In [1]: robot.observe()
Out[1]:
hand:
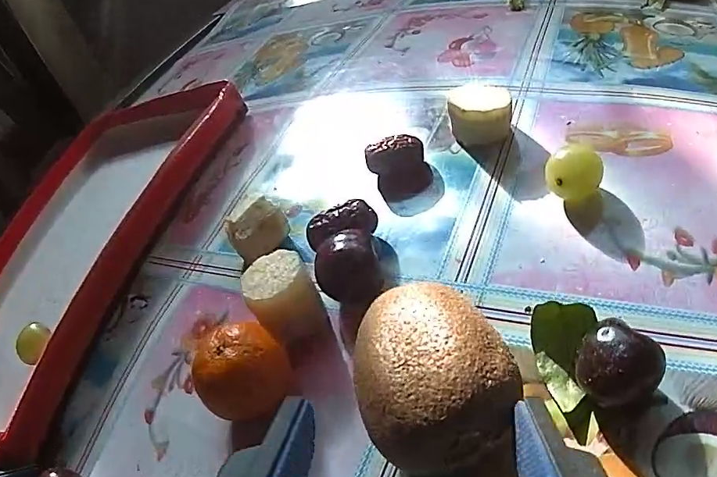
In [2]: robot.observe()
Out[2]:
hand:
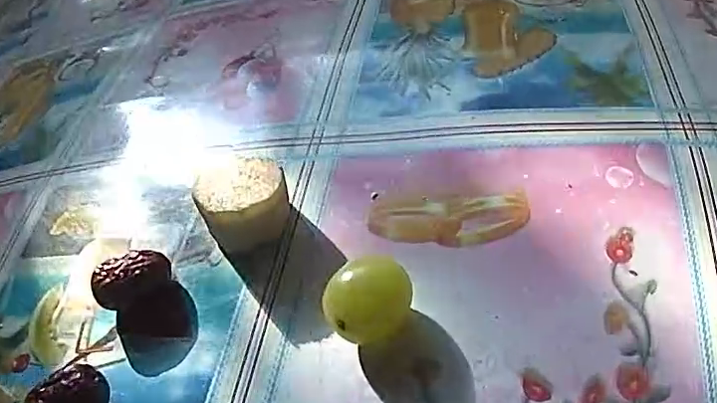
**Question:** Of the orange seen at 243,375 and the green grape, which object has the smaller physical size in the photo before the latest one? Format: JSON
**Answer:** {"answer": "green grape"}

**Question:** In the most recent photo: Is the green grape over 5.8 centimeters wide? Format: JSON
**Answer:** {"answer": false}

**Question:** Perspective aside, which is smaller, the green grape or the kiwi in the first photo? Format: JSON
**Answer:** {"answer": "green grape"}

